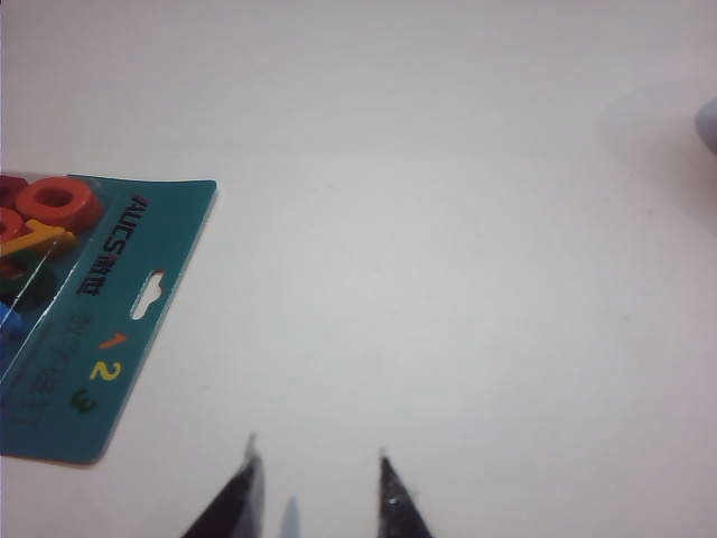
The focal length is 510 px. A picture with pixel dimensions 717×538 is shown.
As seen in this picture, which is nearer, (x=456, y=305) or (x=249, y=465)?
(x=249, y=465)

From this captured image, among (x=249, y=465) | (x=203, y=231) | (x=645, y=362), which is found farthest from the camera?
(x=203, y=231)

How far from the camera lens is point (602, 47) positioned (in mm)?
320

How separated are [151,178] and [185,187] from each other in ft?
0.064

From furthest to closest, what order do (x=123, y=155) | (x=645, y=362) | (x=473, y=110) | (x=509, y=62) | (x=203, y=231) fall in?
(x=509, y=62)
(x=473, y=110)
(x=123, y=155)
(x=203, y=231)
(x=645, y=362)

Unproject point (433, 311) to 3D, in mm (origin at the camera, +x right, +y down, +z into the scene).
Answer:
(26, 17, 194)

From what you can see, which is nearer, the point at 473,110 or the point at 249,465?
the point at 249,465

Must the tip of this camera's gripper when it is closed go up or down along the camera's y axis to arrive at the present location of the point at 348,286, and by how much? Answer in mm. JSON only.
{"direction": "up", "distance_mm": 30}

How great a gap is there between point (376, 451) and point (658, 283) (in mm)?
130

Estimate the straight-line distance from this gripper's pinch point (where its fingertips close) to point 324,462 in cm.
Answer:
6.7

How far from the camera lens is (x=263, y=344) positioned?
185 millimetres

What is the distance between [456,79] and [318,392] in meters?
0.209

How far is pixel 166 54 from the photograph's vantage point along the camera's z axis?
31.8 cm

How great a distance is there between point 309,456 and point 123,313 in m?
0.091

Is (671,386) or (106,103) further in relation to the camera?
(106,103)

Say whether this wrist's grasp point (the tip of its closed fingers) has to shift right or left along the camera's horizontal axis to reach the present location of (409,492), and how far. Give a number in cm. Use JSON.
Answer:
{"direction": "right", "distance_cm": 2.2}

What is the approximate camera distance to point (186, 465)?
15.8cm

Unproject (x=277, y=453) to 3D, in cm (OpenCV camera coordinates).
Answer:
(-2.8, 5.8, 16.0)

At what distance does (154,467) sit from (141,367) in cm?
3.7

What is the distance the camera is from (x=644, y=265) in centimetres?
20.8

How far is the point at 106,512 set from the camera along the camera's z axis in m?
0.149

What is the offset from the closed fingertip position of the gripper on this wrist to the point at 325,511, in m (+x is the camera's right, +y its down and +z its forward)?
(-0.003, 0.034, 0.054)

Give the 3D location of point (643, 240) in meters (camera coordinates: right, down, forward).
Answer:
(0.118, -0.011, 0.217)

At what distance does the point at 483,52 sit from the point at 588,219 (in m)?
0.148

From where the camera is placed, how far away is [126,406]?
0.558 feet

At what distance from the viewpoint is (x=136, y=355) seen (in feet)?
0.595

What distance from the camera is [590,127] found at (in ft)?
0.878
